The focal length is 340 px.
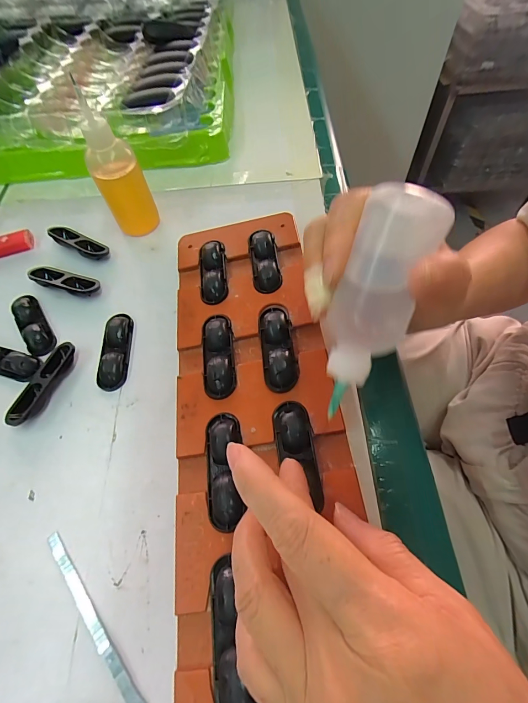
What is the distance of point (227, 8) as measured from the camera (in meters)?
0.445

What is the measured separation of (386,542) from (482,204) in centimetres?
162.7

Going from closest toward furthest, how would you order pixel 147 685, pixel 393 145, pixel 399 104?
pixel 147 685, pixel 399 104, pixel 393 145

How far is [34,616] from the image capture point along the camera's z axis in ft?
0.567

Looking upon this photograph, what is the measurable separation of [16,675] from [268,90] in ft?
2.389

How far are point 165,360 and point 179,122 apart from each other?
257mm

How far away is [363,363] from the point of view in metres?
0.157

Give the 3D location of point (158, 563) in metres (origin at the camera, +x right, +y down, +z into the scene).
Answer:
(-0.057, 0.113, 0.182)

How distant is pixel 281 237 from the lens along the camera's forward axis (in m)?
0.267

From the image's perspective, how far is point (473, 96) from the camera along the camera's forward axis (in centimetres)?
99.7

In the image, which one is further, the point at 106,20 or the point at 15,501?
the point at 106,20

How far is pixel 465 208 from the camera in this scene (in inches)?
57.55

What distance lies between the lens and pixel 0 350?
0.249m

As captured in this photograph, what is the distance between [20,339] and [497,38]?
4.272 ft

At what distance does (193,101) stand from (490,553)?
0.500m

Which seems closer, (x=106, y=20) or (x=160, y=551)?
(x=160, y=551)

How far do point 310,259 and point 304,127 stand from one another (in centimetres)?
62.5

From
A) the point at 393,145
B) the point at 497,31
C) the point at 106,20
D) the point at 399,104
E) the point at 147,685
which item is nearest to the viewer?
the point at 147,685

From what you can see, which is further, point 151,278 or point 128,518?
point 151,278

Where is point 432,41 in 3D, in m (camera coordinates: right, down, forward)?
(0.453, -0.837, 0.918)

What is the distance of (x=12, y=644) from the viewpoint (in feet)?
0.551

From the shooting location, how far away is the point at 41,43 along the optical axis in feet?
1.481

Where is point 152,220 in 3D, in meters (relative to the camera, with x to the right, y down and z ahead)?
(-0.100, -0.118, 0.305)
